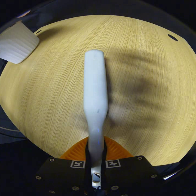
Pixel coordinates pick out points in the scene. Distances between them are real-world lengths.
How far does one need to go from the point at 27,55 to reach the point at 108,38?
0.253m

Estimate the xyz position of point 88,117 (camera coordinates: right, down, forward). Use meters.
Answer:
(-0.012, 0.028, 0.111)

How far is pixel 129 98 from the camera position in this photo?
0.500 feet

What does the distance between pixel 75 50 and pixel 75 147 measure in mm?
216

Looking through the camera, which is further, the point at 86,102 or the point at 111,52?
the point at 111,52

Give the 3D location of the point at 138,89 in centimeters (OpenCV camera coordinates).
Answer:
(7.8, -1.8, 15.2)

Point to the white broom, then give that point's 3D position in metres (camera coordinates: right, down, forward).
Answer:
(95, 89), at (-0.003, -0.012, 0.114)

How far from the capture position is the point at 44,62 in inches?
7.00

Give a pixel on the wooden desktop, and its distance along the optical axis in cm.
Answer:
[150, 114], 14.3 cm

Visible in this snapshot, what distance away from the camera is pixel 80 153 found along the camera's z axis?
0.084 metres

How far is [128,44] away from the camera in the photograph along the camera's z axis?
16.2 cm

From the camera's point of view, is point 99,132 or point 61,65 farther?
point 61,65

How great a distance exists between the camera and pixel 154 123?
13.8cm

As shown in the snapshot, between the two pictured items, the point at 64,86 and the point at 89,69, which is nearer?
the point at 89,69

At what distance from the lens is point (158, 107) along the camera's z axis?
5.55 inches

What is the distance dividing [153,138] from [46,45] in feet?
1.280

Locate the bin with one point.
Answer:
[12,43]

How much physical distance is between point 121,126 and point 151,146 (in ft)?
0.302

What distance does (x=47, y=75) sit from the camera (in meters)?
0.175

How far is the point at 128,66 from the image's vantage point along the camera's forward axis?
15.7 cm
